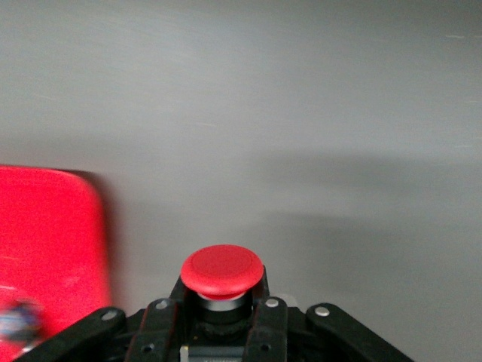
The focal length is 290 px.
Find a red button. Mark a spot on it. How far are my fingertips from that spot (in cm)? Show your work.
Where the fingertips would meet: pixel (225, 294), depth ~ 16.4 cm
Red button: pixel (222, 269), depth ~ 13.5 cm
Forward = object depth - fingertip depth = 13.5 - 16.4 = -2.9 cm
Right of the fingertips ~ 0.1 cm
Down from the fingertips ~ -2.3 cm
Distance = sqrt(forward**2 + right**2 + down**2) = sqrt((-2.9)**2 + 0.1**2 + (-2.3)**2) = 3.7 cm
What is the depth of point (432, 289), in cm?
30.8
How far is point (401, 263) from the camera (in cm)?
30.5
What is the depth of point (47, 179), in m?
0.31
